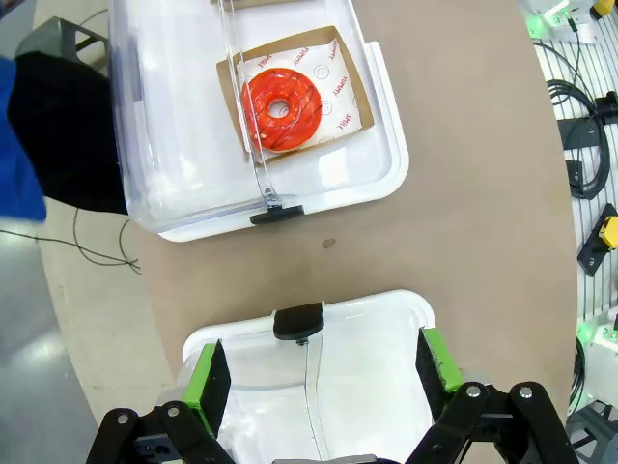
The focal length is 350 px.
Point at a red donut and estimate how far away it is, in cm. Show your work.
Position in the image: (277, 84)
Edge pixels: (246, 118), (320, 99)
Apparent size = sqrt((320 - 246)^2 + (118 - 99)^2) = 76 px
Actual size: about 8.1 cm
Distance = focal length * actual size / apparent size = 350 * 8.1 / 76 = 37.3 cm
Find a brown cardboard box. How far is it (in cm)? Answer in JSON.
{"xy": [321, 36], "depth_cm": 35.9}
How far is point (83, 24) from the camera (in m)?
1.13
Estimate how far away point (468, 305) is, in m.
0.41
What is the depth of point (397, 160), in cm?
36.9
